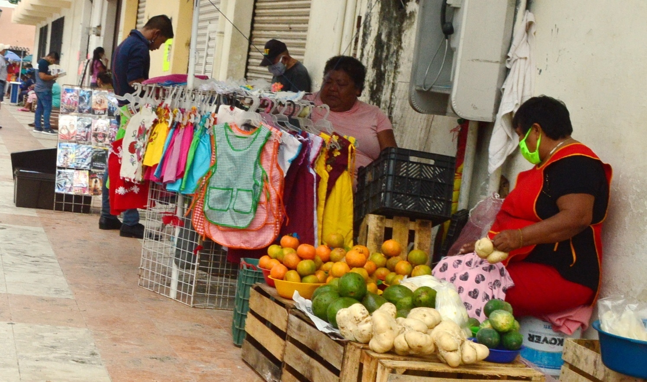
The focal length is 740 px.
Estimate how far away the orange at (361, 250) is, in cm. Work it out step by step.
Edges: (352, 246), (369, 255)
Physical span ≈ 10.5 cm
Span in the image = √((369 - 352)² + (255 - 246)²) = 19 px
Distance = focal length · physical span / span in the image = 740 · 10.5 / 19 = 408.9 cm
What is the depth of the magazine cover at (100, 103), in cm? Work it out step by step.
Edges: (99, 90), (99, 114)
Physical span ≈ 26.3 cm
Span in the image = 114 - 90 = 24 px
Distance = focal length · physical span / span in the image = 740 · 26.3 / 24 = 810.9 cm
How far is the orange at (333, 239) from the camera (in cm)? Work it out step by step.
Edges: (325, 240), (344, 240)
Physical span ≈ 11.8 cm
Span in the image = 344 - 325 = 19 px
Distance = focal length · physical span / span in the image = 740 · 11.8 / 19 = 459.6 cm
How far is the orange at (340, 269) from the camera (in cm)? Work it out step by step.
Edges: (330, 269), (350, 269)
Physical span ≈ 10.7 cm
Span in the image = 350 - 330 = 20 px
Distance = focal length · physical span / span in the image = 740 · 10.7 / 20 = 395.9 cm
